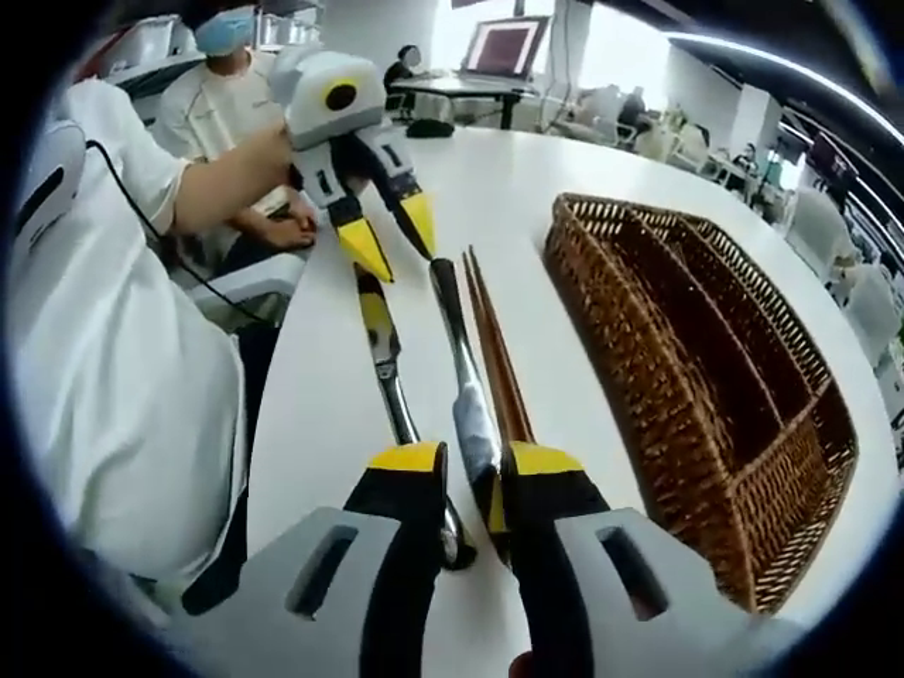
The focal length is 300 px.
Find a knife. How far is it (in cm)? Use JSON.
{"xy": [478, 437], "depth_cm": 14.4}
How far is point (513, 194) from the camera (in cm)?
34.5
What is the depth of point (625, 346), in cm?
15.8
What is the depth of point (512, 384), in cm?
16.6
